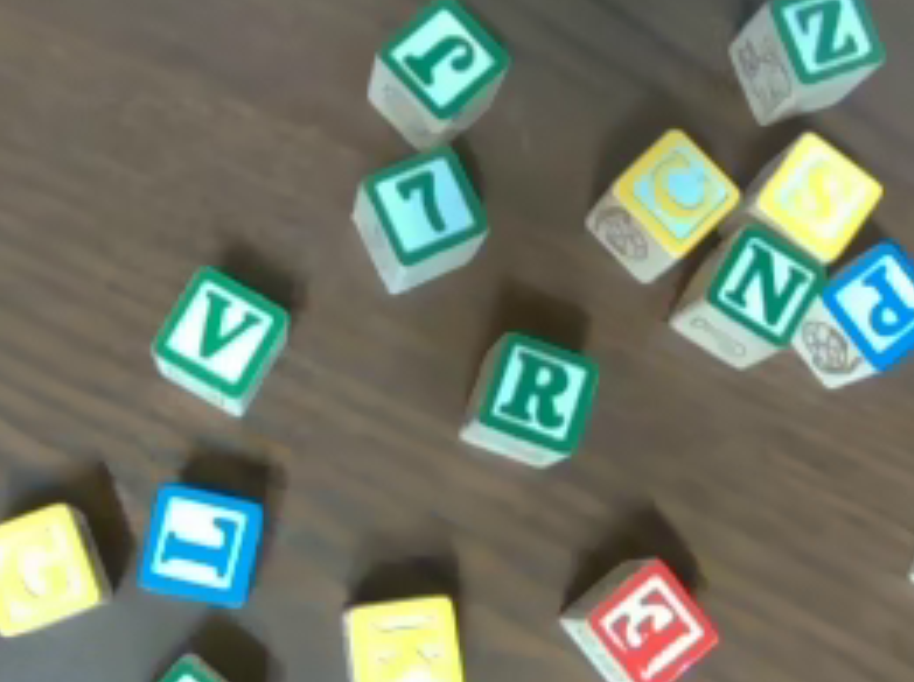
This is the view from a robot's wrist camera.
Because of the animal-picture cube at [674, 194], which side of the frame is the risky lane, left or right?
=> right
If the image is covered over from the top downward, is the yellow cube at [400, 631] hidden before the animal-picture cube at [674, 194]?
=> no
Measuring in pixels up from the bottom edge of the photo, is the animal-picture cube at [674, 194] at a lesser height than the yellow cube at [400, 631]?
=> no
